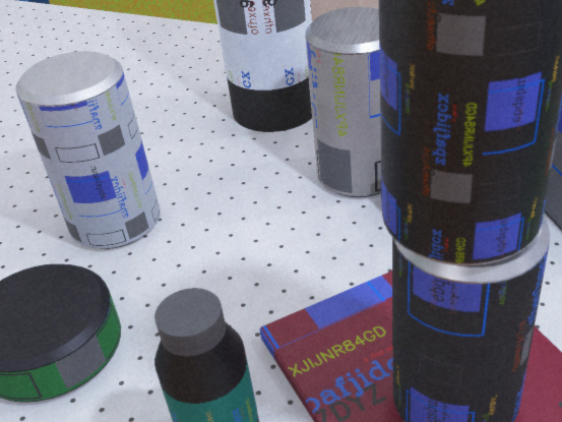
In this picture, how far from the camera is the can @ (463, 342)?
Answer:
30.2 cm.
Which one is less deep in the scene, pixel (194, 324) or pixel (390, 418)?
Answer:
Pixel (194, 324).
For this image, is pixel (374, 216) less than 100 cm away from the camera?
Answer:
Yes.
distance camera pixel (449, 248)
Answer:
27.3 cm.
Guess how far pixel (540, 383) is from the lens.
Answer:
37.9 cm.
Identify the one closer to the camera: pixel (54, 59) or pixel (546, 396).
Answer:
Pixel (546, 396).
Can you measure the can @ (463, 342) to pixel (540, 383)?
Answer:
10.5 cm.
